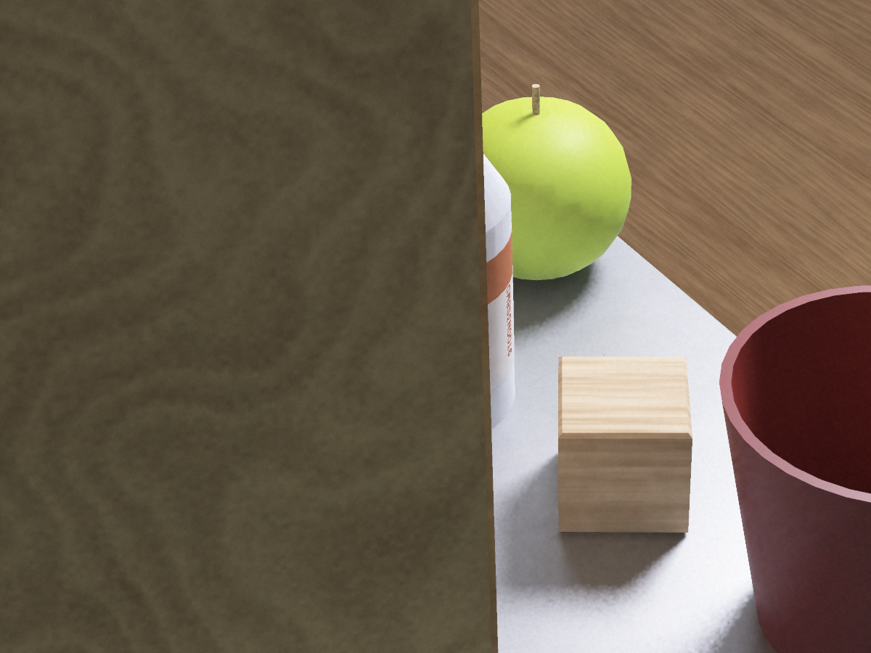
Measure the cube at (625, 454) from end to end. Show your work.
Actual span ≈ 5.0 cm
Edge pixels: (625, 356), (625, 532)
Span in the image = 532 - 356 = 176 px
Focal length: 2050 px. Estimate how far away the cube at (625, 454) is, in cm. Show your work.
Distance from the camera = focal length × actual span / span in the image = 2050 × 5.0 / 176 = 58.2 cm
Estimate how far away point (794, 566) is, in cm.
50.9
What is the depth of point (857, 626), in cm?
51.1
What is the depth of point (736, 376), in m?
0.523
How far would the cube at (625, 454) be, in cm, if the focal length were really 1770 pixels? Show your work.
Distance from the camera = focal length × actual span / span in the image = 1770 × 5.0 / 176 = 50.3 cm
